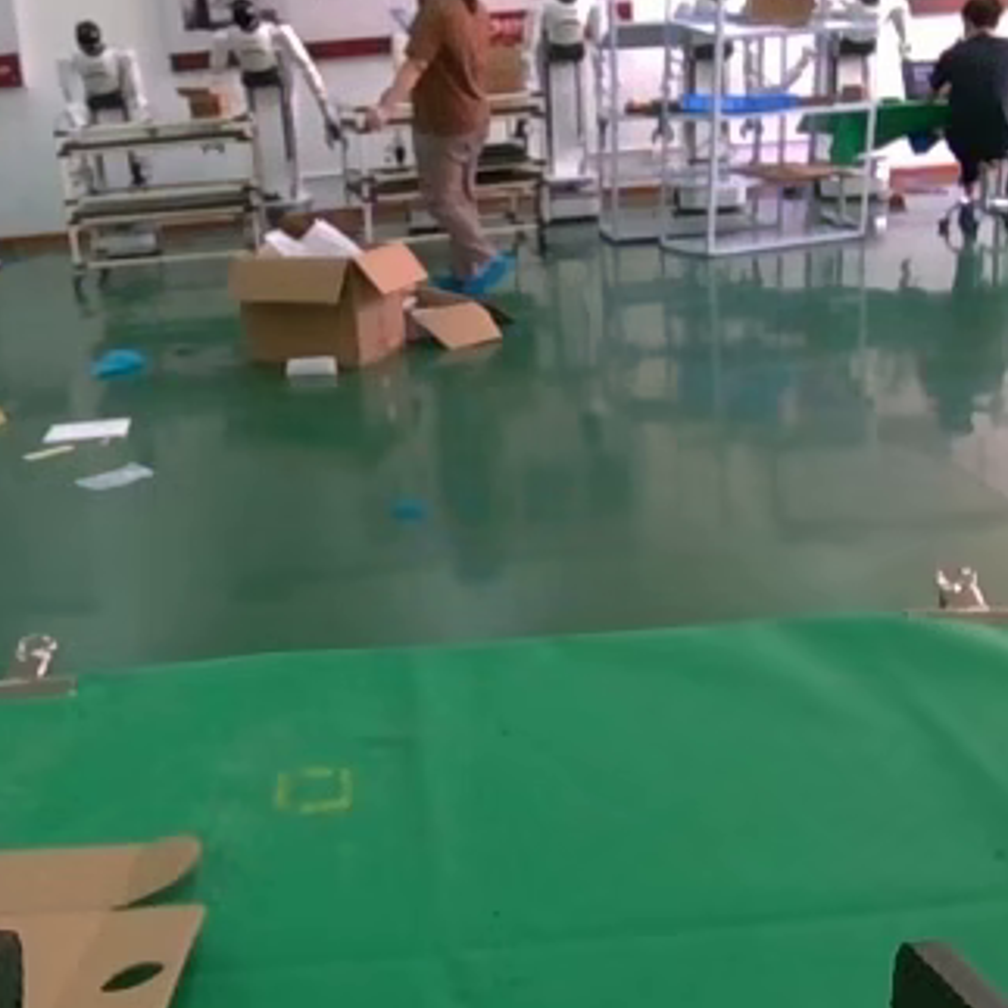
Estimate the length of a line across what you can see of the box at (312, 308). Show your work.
Actual span ≈ 59.7 cm
Edge pixels: (243, 312), (405, 304)
Span in the image = √((405 − 243)² + (312 − 304)²) = 162 px
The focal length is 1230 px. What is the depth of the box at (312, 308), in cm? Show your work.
Distance = focal length × actual span / span in the image = 1230 × 59.7 / 162 = 453.3 cm
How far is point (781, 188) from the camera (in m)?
6.893
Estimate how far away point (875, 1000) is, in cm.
46.2
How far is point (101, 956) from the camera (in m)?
0.493
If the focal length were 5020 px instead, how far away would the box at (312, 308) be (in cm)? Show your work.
Distance = focal length × actual span / span in the image = 5020 × 59.7 / 162 = 1850.0 cm
